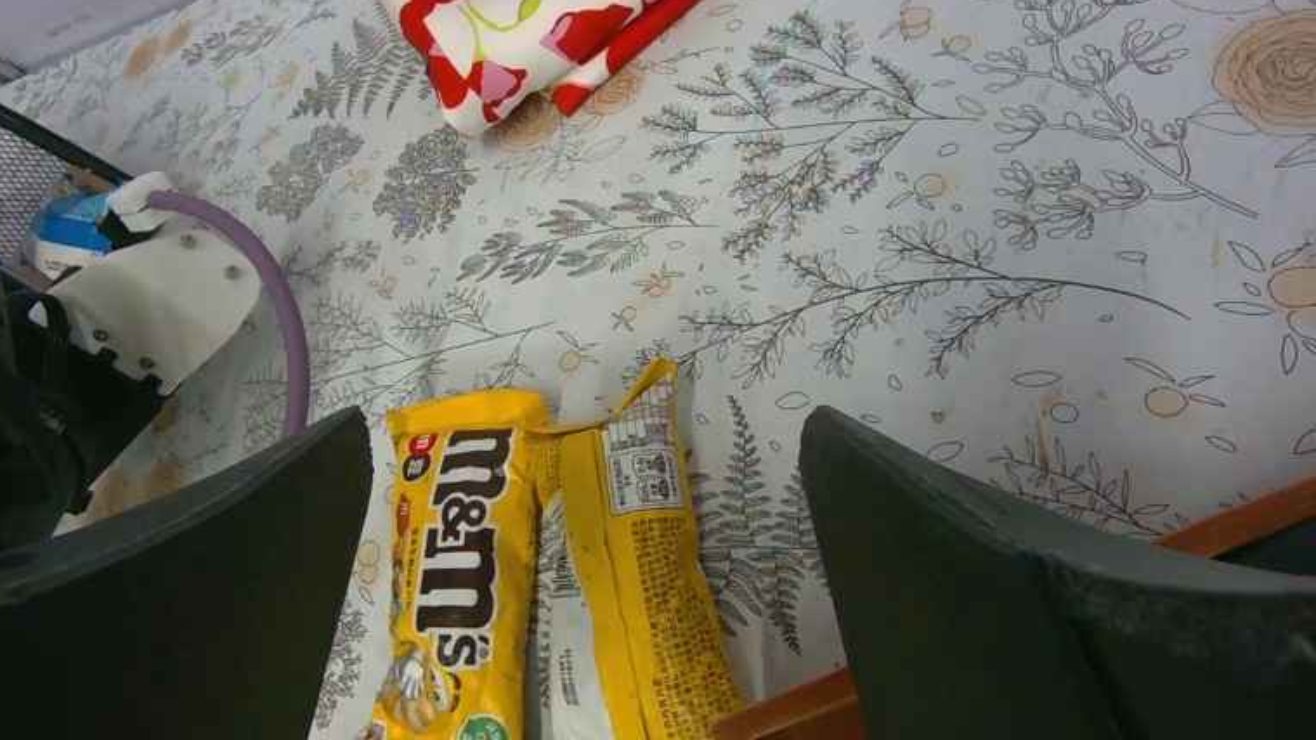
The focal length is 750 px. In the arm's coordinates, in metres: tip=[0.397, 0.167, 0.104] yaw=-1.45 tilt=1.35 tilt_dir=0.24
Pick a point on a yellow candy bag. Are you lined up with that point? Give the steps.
Yellow candy bag: at (449, 695)
Spot straight below the gripper: (736, 516)
Offset right in the image ≈ -0.085 m
Offset up in the image ≈ -0.049 m
Image right, in the arm's axes = (cos(yaw), sin(yaw)) = (cos(-1.45), sin(-1.45)) = (0.121, -0.993)
Image up, in the arm's axes = (-sin(yaw), cos(yaw)) = (0.993, 0.121)
Move = offset right * image right + offset up * image up = -0.085 * (0.121, -0.993) + (-0.049) * (0.993, 0.121) = (-0.059, 0.078) m
New position = tip + move = (0.397, 0.167) + (-0.059, 0.078) = (0.338, 0.245) m
Length of the move = sqrt((-0.059)^2 + 0.078^2) = 0.098 m
Lined up (within 0.02 m)? 0.098 >= 0.02, so no
